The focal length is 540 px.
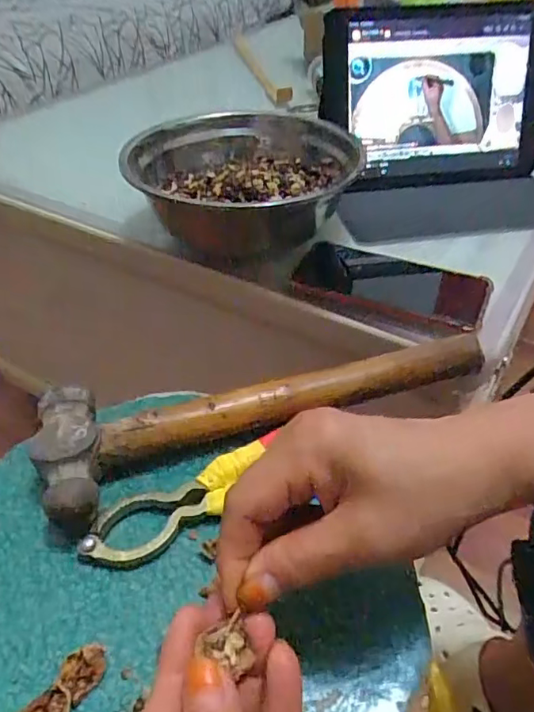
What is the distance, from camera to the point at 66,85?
1767 millimetres

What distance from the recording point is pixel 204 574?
0.292 meters

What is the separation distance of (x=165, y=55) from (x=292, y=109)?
1.409 metres

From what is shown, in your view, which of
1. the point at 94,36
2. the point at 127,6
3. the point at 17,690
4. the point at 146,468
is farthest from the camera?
the point at 127,6

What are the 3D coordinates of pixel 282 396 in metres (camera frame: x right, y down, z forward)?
(0.010, 0.026, 0.351)

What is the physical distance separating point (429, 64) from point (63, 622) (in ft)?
1.951

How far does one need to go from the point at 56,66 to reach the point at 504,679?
1881 mm

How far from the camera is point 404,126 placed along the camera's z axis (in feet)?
1.917

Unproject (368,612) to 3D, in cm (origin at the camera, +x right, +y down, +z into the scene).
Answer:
(4.8, 12.3, 26.0)

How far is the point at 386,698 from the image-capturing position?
0.790 ft

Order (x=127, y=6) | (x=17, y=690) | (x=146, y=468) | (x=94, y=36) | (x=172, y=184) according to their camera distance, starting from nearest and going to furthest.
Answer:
(x=17, y=690), (x=146, y=468), (x=172, y=184), (x=94, y=36), (x=127, y=6)

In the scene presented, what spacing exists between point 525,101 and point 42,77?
1503 millimetres

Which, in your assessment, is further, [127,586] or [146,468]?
[146,468]

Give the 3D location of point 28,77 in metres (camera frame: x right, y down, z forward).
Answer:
(-0.695, -0.811, 1.577)

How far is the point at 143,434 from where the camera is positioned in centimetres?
32.8

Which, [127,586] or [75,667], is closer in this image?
[75,667]

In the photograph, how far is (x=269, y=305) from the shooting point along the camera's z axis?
1.624 feet

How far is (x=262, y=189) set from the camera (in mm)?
461

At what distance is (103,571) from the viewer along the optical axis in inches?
11.47

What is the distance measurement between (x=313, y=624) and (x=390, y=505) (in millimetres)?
87

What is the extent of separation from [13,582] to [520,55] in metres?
0.659

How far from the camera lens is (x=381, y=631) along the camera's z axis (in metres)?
0.256

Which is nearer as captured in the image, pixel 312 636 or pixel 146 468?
pixel 312 636
